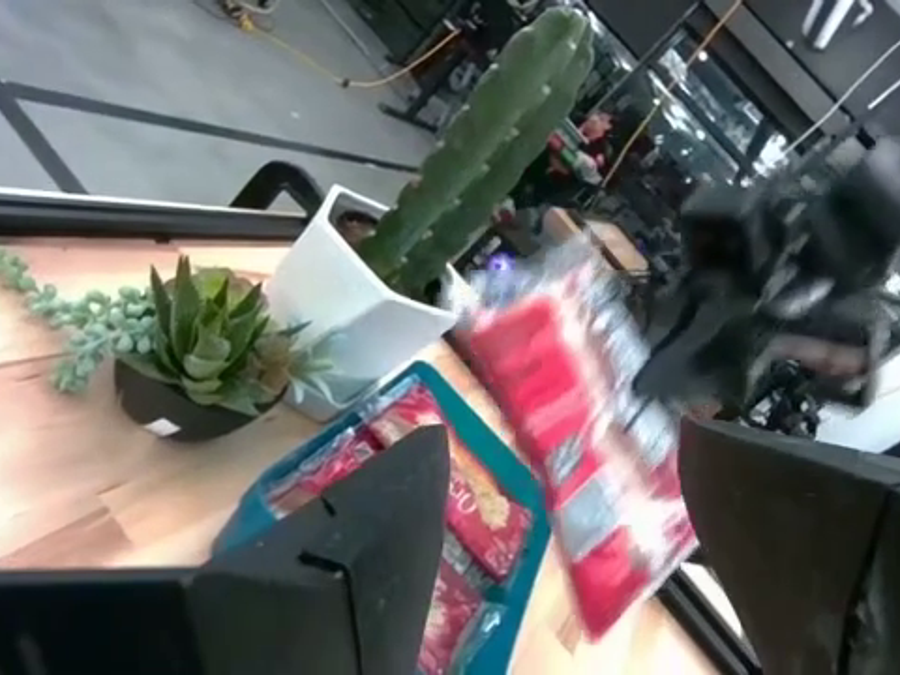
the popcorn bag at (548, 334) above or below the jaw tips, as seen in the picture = above
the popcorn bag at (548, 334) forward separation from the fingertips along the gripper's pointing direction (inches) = 6
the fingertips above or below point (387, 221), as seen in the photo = below
